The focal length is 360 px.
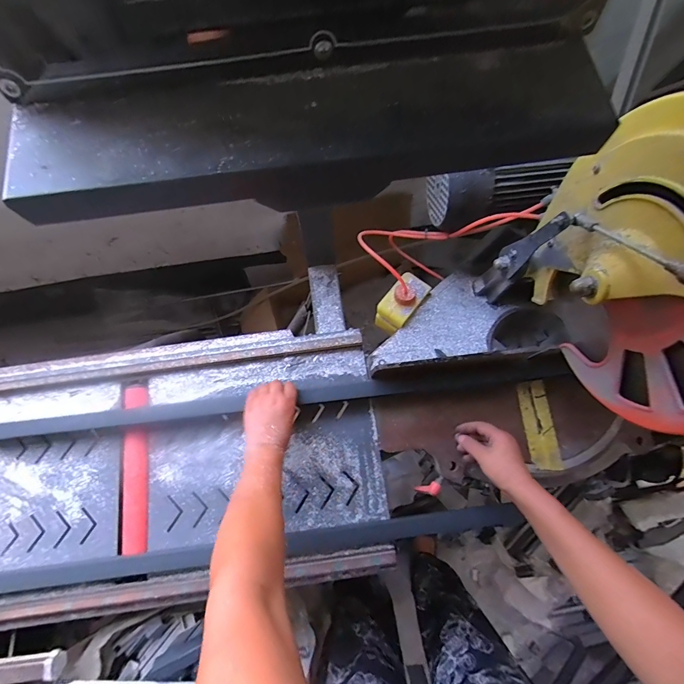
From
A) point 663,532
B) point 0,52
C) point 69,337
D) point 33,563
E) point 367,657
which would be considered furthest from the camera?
point 69,337

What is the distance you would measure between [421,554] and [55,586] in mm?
928

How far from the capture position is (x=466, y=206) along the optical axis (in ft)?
1.848

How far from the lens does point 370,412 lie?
65.2 centimetres

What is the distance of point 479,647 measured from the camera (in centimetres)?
62.9

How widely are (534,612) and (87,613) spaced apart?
48.99 inches

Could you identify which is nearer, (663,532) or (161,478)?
(161,478)

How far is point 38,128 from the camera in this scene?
212 mm

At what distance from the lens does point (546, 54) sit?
21.5cm

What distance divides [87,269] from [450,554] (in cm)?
150.1

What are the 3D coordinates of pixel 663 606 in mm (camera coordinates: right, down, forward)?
(331, 272, 370)

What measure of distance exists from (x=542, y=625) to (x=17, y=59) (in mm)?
1619

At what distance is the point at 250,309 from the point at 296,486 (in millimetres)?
833

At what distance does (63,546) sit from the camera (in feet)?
1.945

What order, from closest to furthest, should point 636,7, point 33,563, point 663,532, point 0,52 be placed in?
point 0,52 < point 636,7 < point 33,563 < point 663,532

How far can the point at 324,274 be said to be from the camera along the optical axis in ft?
2.448

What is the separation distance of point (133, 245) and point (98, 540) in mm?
843

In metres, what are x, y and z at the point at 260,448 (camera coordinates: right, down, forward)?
(-0.115, 0.150, 0.507)

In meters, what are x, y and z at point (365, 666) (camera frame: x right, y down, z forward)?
(0.041, 0.564, 0.626)

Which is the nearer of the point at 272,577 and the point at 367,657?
the point at 272,577

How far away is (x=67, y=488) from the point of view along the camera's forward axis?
62.0cm

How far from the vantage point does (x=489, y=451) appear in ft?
1.758

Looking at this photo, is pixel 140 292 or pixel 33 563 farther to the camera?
pixel 140 292
